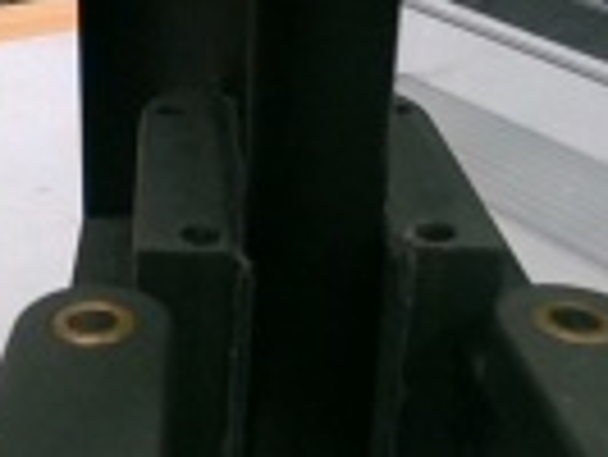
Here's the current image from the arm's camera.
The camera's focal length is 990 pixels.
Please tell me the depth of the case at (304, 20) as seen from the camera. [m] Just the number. 0.071
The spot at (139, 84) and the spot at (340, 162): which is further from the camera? spot at (139, 84)
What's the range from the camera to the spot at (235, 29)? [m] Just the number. 0.106
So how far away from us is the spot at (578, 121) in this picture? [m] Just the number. 0.397
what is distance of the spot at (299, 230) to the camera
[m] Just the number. 0.078
